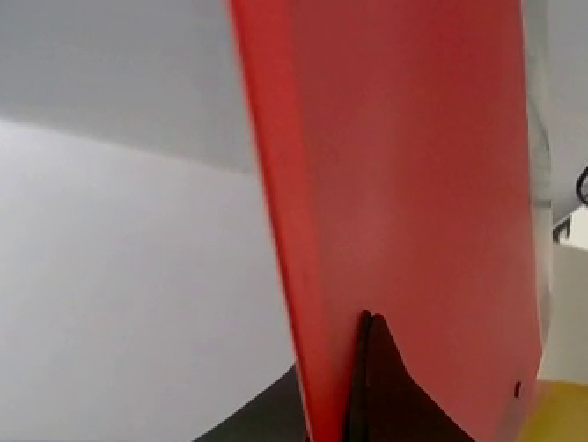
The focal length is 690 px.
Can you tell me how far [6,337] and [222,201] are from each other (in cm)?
36.4

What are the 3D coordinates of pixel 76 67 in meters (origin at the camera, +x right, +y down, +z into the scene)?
(-0.273, -0.194, 0.929)

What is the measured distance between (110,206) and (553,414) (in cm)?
76.0

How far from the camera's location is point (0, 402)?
0.978 meters

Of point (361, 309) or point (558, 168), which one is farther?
point (558, 168)

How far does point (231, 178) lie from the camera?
3.733ft

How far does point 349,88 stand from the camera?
12.9 cm

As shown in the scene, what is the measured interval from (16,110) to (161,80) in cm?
30.3

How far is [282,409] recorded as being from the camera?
0.093 metres

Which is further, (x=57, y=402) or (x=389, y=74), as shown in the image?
(x=57, y=402)

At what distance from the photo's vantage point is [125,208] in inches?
43.29

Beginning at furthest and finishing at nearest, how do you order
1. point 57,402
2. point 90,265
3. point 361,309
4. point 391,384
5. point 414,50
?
1. point 90,265
2. point 57,402
3. point 414,50
4. point 361,309
5. point 391,384

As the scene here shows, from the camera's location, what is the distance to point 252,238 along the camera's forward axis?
3.645 ft

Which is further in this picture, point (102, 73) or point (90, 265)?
point (90, 265)

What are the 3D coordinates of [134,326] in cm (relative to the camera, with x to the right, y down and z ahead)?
(-22.9, 15.5, 103.8)

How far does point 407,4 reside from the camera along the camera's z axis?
152mm

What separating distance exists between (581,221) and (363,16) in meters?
0.913

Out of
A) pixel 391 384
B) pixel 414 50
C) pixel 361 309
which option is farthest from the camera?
pixel 414 50

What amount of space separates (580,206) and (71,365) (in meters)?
0.763

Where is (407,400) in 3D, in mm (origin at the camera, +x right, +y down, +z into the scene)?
(16, 25, 94)

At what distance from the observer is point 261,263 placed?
1100mm

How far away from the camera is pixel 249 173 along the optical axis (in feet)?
3.667

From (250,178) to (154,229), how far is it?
17.2 cm
